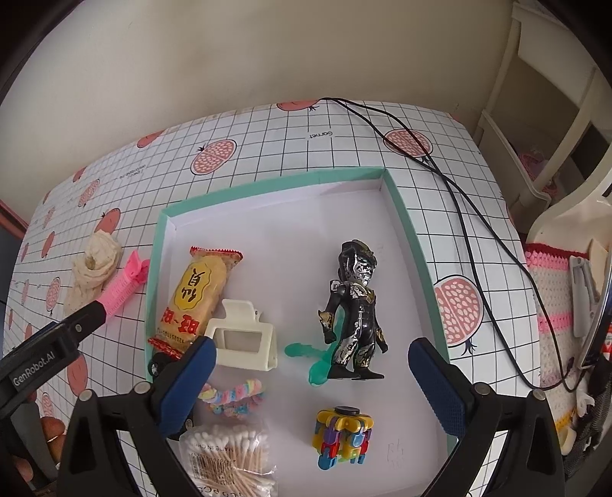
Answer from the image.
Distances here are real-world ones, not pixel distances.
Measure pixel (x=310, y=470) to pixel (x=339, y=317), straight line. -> About 5.1 inches.
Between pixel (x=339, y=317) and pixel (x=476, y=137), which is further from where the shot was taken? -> Pixel (x=476, y=137).
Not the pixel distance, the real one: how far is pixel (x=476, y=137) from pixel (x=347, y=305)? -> About 18.8 inches.
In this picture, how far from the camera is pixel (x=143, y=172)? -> About 11.3 inches.
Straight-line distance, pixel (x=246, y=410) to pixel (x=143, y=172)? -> About 14.6 inches.
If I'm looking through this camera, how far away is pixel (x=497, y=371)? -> About 6.0 inches.
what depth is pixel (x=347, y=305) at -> About 6.1 inches.
